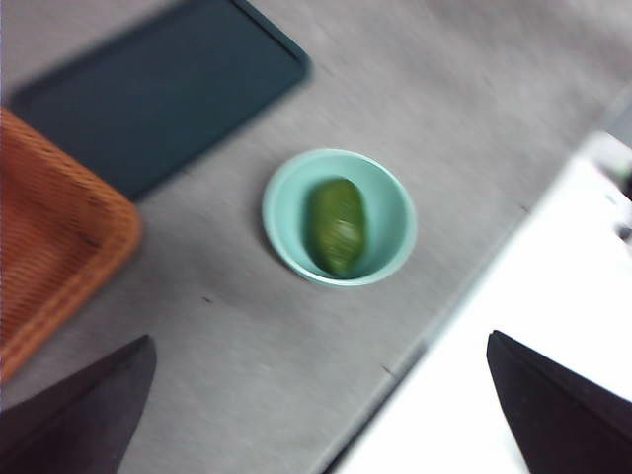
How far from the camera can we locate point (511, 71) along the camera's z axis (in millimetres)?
525

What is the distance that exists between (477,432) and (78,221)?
363mm

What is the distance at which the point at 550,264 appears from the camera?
431 mm

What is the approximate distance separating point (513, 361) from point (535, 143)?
17.45 inches

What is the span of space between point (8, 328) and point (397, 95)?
0.419 m

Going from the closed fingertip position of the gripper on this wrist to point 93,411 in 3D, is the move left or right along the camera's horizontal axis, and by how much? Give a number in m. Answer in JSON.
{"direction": "left", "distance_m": 0.049}

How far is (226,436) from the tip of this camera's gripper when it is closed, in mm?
255

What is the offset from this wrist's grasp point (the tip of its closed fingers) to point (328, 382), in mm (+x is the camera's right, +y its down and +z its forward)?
(3, 87, 238)

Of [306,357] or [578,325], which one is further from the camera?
[578,325]

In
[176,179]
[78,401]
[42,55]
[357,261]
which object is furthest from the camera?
[42,55]

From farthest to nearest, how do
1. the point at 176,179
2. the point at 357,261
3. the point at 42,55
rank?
the point at 42,55
the point at 176,179
the point at 357,261

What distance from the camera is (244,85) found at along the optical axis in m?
0.466

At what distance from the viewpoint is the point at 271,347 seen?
1.203 feet

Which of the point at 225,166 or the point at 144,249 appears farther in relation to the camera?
the point at 225,166

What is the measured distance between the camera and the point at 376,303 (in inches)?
15.51

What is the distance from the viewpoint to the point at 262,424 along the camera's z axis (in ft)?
1.124

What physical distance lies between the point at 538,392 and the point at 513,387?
0.011 m

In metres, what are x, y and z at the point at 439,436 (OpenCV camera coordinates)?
(0.092, 0.157, 0.356)

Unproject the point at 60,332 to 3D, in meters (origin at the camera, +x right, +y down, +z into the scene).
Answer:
(-0.206, 0.075, 0.354)

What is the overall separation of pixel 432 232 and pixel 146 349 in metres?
0.348

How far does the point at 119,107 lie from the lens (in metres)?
0.437

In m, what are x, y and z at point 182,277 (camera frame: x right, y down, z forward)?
(-0.119, 0.034, 0.380)

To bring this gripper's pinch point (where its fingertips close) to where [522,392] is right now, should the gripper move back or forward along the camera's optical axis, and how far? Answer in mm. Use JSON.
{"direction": "back", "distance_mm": 20}

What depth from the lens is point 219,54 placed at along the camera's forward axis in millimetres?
477

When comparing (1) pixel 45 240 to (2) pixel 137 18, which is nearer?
(1) pixel 45 240

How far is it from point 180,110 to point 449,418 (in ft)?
1.223

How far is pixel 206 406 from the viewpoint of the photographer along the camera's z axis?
343 millimetres
